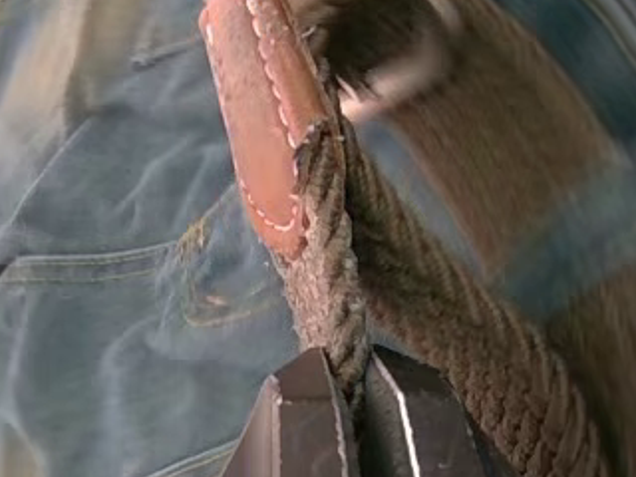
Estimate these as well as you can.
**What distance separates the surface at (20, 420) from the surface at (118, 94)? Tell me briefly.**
I'd say 13.6cm.

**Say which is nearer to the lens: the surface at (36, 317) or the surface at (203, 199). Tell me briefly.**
The surface at (203, 199) is nearer the lens.

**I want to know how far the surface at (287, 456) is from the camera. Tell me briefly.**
It's about 6.7cm away.

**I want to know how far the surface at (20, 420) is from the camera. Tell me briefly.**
It's 29.1cm away.

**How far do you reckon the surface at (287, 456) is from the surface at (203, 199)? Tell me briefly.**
It comes to 18.7cm.

